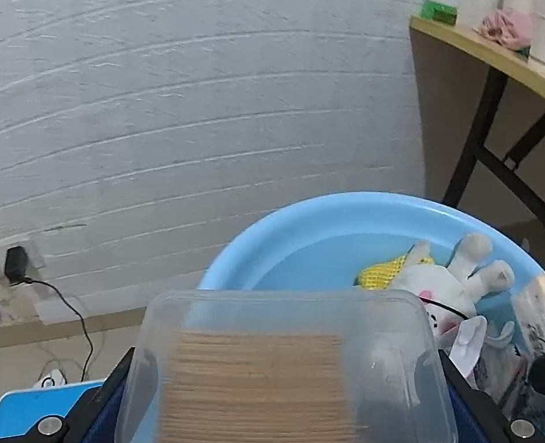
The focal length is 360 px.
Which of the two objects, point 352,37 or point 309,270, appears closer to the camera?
point 309,270

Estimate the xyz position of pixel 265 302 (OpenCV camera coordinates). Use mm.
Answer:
(-2, 24, 105)

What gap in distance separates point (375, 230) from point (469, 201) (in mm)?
872

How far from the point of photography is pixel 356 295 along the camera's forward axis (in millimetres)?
105

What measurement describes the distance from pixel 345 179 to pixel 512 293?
22.76 inches

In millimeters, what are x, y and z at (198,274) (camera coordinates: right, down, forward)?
(-181, 128, 840)

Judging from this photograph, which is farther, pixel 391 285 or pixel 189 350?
pixel 391 285

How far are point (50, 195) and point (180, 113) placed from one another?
0.971 ft

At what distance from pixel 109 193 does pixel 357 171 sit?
524 millimetres

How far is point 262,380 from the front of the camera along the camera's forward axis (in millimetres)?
88

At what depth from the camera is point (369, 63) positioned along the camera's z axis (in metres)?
0.603

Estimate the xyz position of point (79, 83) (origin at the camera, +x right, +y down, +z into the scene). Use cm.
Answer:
(-31.0, -22.8, 48.0)

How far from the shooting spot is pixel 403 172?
0.812 m

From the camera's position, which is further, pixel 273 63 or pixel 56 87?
pixel 273 63

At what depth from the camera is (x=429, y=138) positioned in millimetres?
763

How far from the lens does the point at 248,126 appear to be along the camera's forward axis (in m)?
0.631

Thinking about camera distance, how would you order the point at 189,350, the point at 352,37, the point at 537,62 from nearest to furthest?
1. the point at 189,350
2. the point at 537,62
3. the point at 352,37

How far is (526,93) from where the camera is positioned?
0.544 m

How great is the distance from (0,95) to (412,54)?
75.0 centimetres

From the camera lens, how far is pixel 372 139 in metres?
0.725

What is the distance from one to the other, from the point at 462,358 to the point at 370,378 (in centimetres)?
12.3

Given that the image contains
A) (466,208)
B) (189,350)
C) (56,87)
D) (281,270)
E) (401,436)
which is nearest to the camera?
(401,436)

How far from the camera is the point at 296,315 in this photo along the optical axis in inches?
4.00
